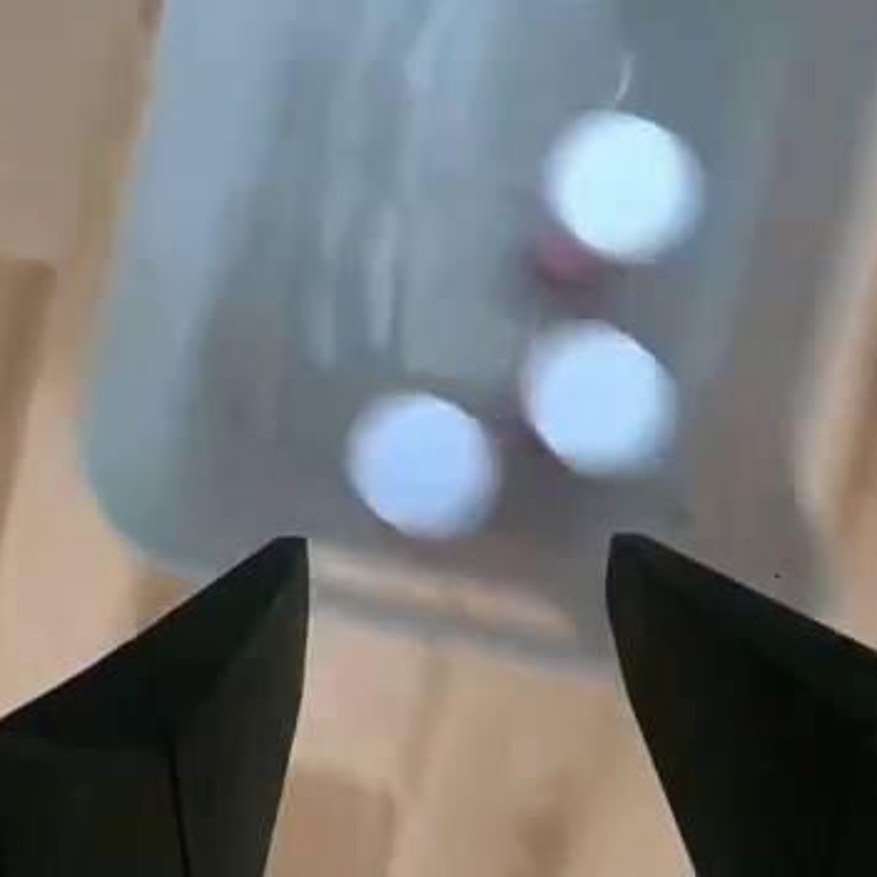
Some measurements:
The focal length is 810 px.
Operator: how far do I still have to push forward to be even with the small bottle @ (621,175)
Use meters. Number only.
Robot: 0.062
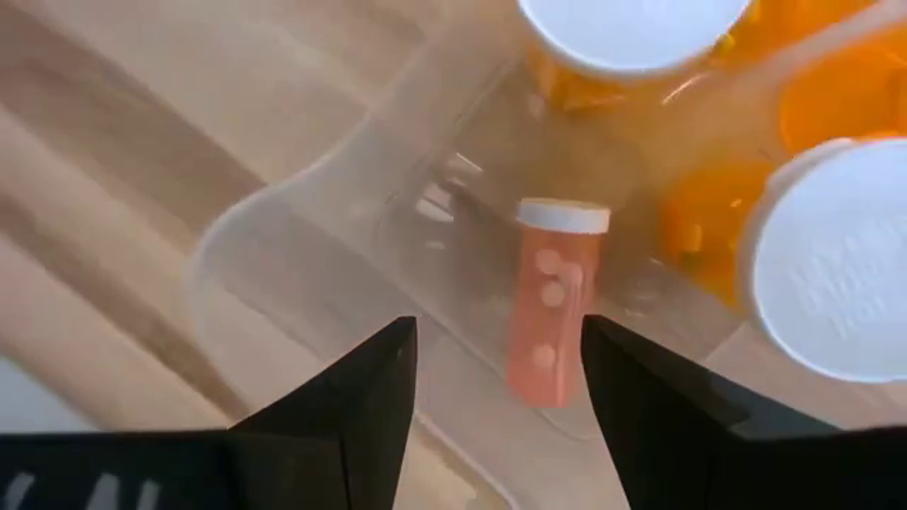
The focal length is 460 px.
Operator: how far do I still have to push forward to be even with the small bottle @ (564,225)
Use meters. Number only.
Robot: 0.033
